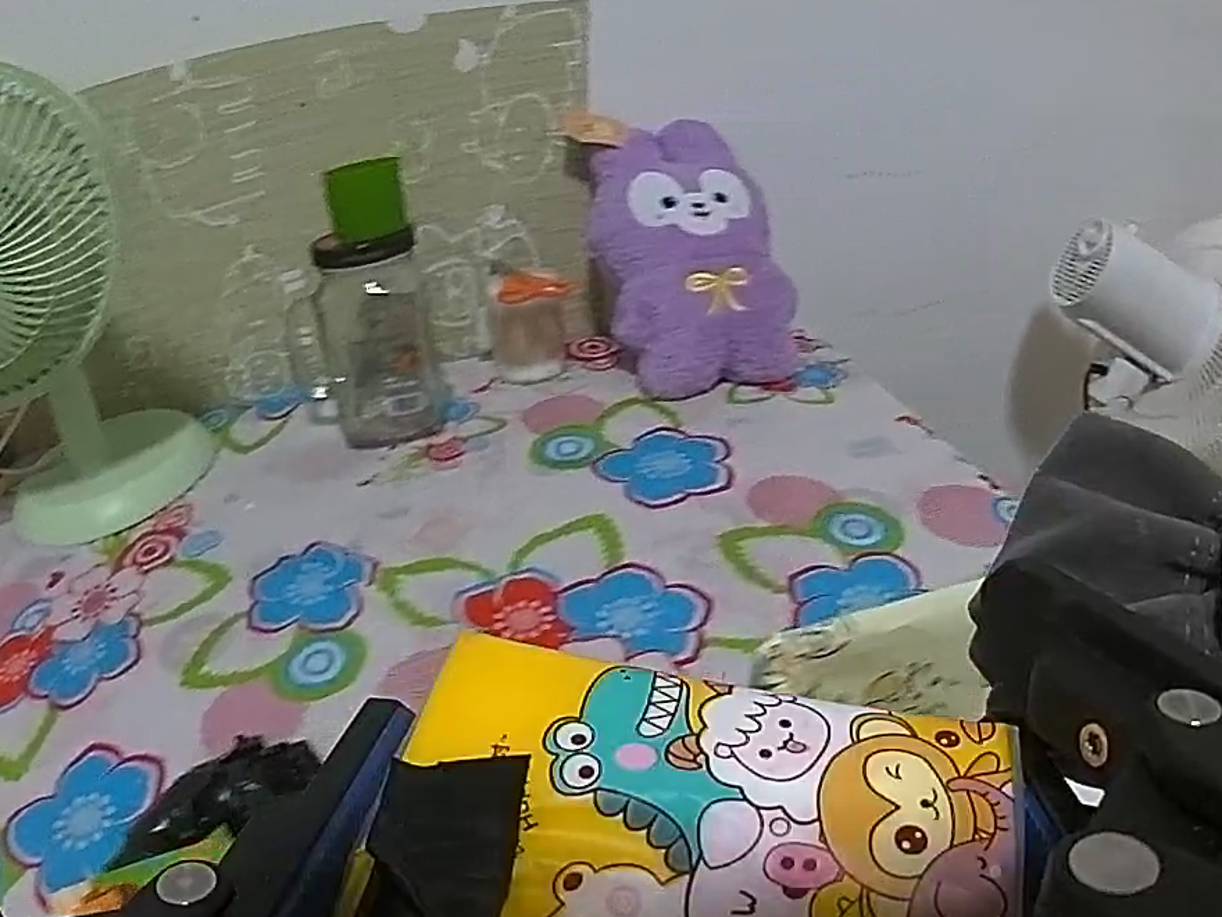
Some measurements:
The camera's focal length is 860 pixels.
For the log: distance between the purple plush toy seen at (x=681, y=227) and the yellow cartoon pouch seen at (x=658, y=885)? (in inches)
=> 21.7 in
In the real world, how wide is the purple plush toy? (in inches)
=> 4.6 in
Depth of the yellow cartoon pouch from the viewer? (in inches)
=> 3.3 in
